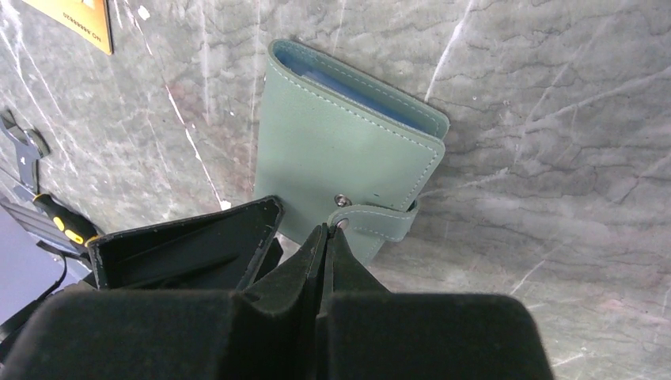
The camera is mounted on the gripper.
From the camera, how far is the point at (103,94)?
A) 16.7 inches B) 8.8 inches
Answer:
B
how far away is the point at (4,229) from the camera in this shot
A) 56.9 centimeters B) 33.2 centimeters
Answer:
A
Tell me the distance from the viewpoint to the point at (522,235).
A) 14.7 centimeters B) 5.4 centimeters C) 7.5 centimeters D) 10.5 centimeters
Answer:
A
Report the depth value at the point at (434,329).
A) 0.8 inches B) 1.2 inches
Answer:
B
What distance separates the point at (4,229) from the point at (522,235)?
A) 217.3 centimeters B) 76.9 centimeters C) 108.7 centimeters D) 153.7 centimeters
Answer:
B
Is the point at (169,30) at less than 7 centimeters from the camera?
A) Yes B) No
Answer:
B
